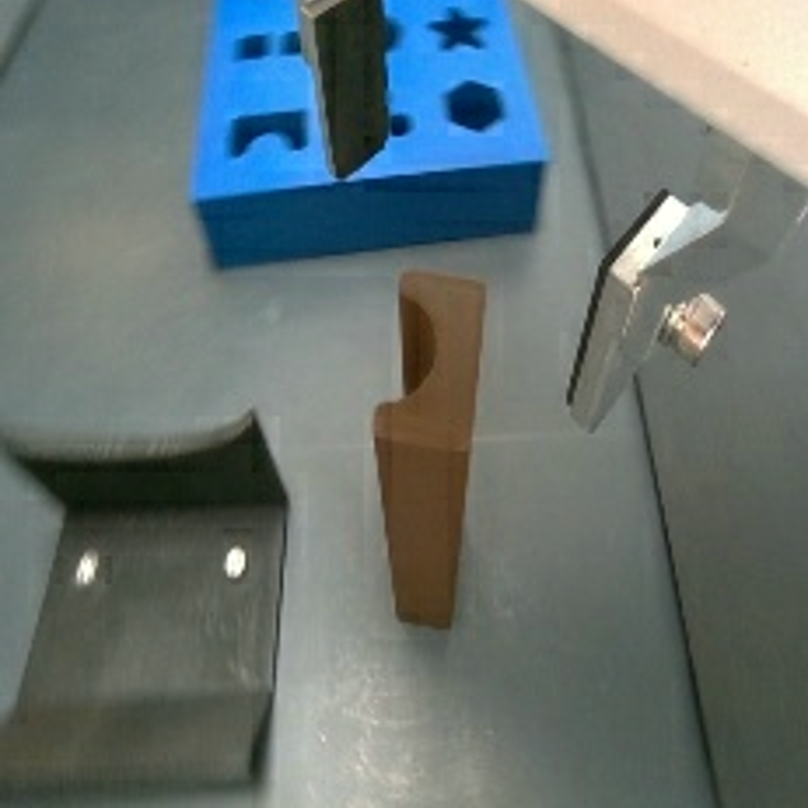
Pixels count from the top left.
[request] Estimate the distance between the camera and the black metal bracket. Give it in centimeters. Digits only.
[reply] 26.2
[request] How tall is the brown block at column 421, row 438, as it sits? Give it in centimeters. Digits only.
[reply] 15.0
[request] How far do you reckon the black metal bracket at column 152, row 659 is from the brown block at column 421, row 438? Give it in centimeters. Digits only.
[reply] 19.5
